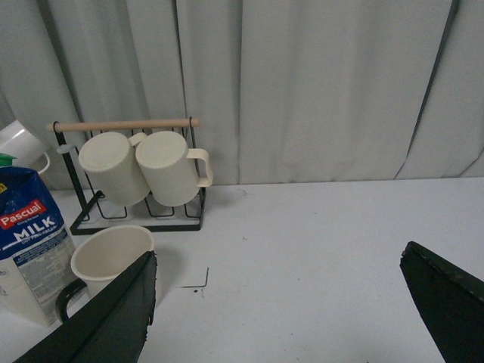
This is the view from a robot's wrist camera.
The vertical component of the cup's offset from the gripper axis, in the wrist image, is 21.8 cm down.
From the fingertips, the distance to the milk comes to 33.0 cm.
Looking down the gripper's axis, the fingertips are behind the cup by 22.4 cm.
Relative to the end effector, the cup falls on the left.
